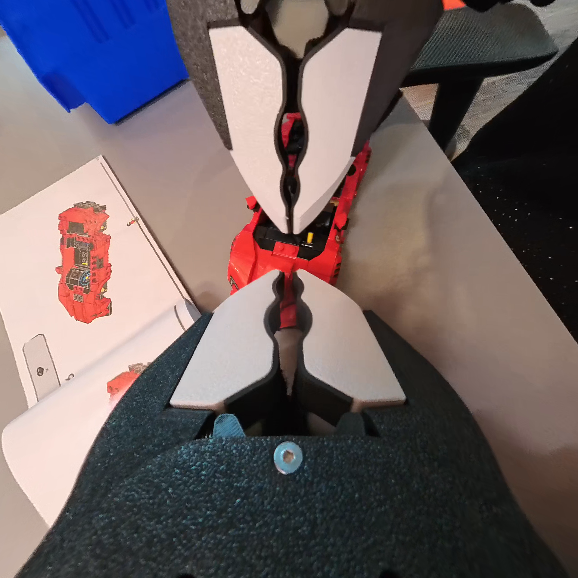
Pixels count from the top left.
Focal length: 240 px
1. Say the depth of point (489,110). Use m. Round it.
1.08 metres
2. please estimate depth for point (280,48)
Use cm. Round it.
9 centimetres
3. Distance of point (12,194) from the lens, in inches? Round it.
9 inches
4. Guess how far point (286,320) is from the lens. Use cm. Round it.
15 centimetres
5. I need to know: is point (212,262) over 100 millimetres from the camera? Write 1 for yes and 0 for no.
1
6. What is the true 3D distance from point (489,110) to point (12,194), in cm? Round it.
160 centimetres
